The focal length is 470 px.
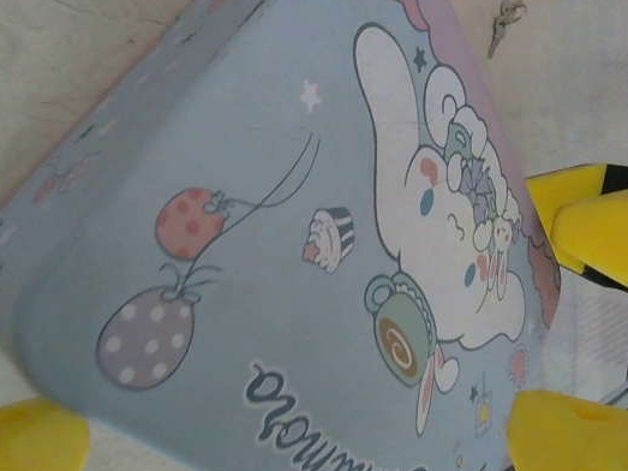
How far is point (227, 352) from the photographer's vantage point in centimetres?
8.7

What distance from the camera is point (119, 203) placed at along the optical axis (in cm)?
7.3

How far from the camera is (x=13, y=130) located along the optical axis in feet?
0.400

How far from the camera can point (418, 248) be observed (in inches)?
5.04

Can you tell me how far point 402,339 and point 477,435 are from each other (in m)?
0.061

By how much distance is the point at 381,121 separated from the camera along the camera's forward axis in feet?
0.374

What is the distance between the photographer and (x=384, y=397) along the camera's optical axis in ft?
0.398

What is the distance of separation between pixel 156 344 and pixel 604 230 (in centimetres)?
14.8

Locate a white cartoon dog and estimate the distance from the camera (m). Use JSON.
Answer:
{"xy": [443, 225], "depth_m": 0.135}

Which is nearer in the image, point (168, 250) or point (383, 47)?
point (168, 250)

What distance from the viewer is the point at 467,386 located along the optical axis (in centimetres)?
15.2

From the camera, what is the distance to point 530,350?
0.187 metres

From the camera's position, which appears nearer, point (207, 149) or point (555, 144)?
point (207, 149)

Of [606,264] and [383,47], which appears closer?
[383,47]

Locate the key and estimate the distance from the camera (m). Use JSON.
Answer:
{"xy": [501, 25], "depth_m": 0.302}

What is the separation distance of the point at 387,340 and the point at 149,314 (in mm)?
65

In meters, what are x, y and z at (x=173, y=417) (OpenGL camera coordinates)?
(-0.024, -0.031, -0.079)

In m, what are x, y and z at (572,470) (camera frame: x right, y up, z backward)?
(0.041, -0.037, -0.076)

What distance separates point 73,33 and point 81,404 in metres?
0.108
